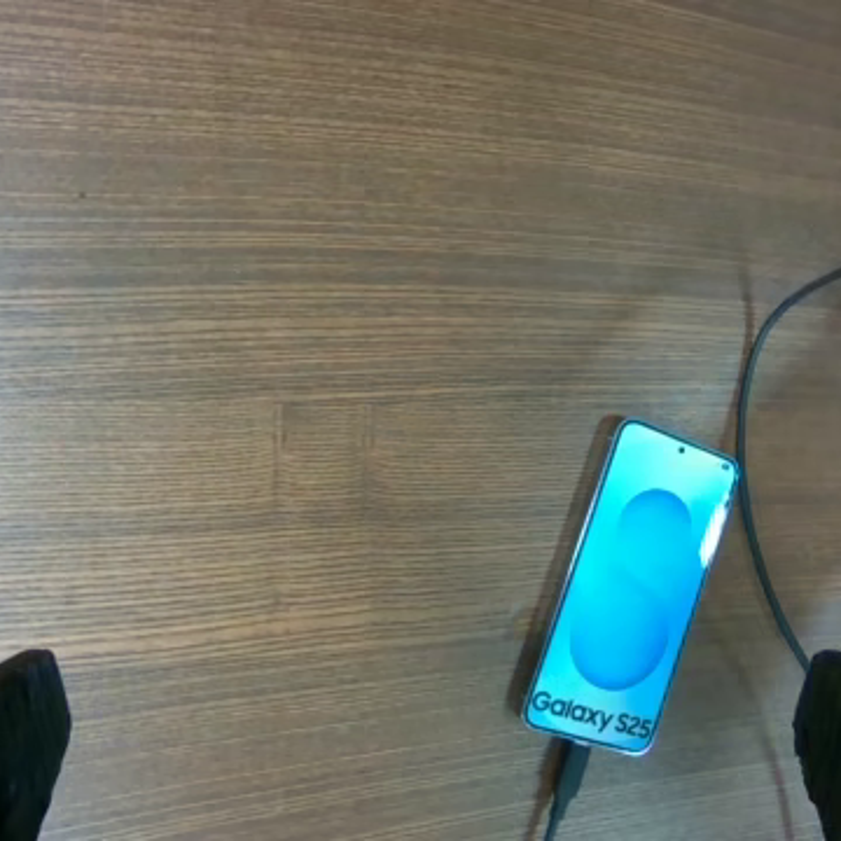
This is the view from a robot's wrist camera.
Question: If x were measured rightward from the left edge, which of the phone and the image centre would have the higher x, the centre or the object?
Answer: the object

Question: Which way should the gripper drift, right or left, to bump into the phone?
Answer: right

